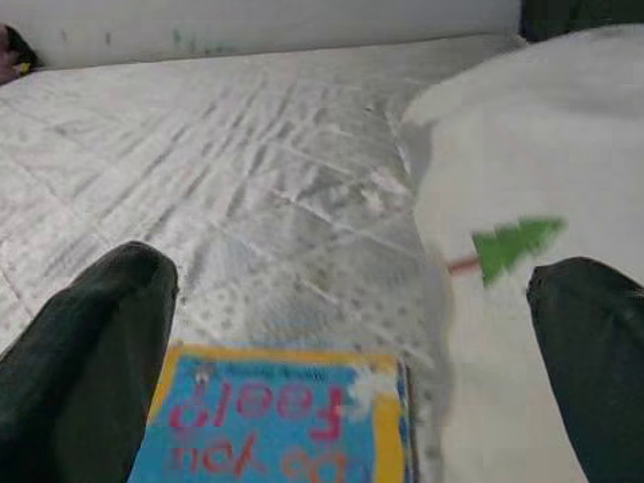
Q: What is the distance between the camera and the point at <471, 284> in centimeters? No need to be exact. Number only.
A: 26
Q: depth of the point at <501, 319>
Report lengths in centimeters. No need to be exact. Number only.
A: 24
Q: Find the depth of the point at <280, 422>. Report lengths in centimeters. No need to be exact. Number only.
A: 33
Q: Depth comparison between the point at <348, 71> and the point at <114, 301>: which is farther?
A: point at <348, 71>
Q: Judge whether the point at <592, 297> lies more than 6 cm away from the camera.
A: Yes.
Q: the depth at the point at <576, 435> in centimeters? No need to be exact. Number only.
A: 9
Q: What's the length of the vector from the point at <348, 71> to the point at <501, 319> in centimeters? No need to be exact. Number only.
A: 96
